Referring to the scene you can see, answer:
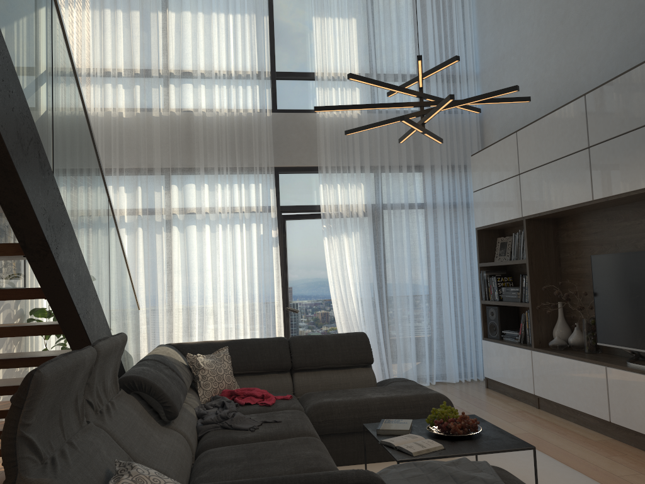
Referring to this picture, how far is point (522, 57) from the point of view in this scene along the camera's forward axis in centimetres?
559

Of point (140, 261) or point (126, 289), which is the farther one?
point (140, 261)

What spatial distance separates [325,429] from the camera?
3.54 meters

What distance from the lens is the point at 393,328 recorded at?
20.2ft

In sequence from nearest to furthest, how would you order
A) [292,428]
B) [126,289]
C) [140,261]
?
[292,428]
[126,289]
[140,261]

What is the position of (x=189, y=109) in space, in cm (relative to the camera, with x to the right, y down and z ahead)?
(-146, -145, 610)

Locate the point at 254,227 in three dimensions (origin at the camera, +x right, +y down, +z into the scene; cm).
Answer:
(-74, -15, 609)

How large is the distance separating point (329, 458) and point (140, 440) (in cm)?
83

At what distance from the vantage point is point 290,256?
6471 millimetres

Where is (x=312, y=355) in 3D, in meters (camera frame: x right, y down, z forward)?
(-0.08, 0.88, 4.31)

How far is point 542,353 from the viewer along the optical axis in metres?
4.77

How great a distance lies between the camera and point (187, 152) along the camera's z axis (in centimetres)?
605

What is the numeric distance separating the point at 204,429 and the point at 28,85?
1967 mm

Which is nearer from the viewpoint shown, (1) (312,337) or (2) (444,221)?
(1) (312,337)

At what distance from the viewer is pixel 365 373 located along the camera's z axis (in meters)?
4.31

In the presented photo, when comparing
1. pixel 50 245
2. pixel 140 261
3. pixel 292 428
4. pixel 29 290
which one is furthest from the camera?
pixel 140 261

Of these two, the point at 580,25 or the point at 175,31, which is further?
the point at 175,31

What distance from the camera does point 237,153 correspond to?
19.6 ft

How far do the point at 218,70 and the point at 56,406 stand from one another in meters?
4.91

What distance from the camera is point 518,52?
567cm

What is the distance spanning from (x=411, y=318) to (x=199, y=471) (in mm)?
4025

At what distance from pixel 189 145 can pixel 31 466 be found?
4.87 meters

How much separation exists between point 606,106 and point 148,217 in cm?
435
